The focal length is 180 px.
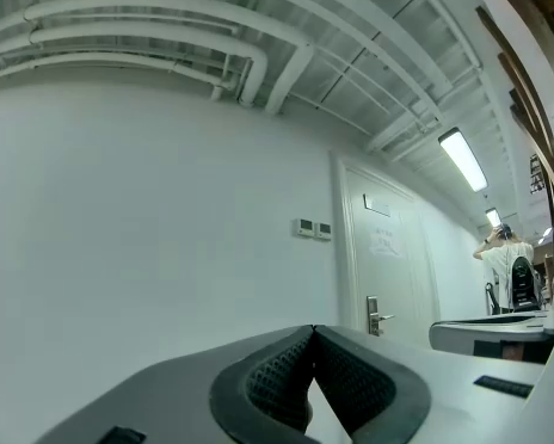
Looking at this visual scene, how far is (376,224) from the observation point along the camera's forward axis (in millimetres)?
1185

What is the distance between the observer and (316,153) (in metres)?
1.190

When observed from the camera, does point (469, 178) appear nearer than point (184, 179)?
No

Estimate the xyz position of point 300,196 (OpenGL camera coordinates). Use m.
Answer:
(0.126, 0.143, -0.993)

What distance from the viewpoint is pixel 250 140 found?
1005 millimetres

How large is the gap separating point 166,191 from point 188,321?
0.525 metres

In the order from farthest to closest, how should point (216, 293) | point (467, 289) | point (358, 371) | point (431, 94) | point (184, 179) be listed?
point (467, 289), point (431, 94), point (184, 179), point (216, 293), point (358, 371)

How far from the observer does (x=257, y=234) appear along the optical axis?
82.0 centimetres

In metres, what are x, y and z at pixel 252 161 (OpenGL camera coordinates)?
(-0.134, 0.319, -0.956)

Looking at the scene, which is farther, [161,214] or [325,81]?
[325,81]

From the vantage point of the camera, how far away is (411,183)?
5.751ft

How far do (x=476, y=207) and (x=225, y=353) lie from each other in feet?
15.325

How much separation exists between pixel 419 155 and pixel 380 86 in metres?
1.463

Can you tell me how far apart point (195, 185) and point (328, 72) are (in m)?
1.261

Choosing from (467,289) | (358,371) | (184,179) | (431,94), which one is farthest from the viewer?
(467,289)

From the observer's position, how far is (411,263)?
3.983 feet

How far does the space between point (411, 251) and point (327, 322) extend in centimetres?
107.2

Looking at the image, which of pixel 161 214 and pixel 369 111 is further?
pixel 369 111

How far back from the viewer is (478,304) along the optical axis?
173.2cm

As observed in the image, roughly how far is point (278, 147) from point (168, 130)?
60.1 centimetres

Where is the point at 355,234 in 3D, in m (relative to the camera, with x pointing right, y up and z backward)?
(0.490, -0.075, -1.062)

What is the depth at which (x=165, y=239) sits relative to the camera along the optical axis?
26.56 inches

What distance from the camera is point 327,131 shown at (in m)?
1.348
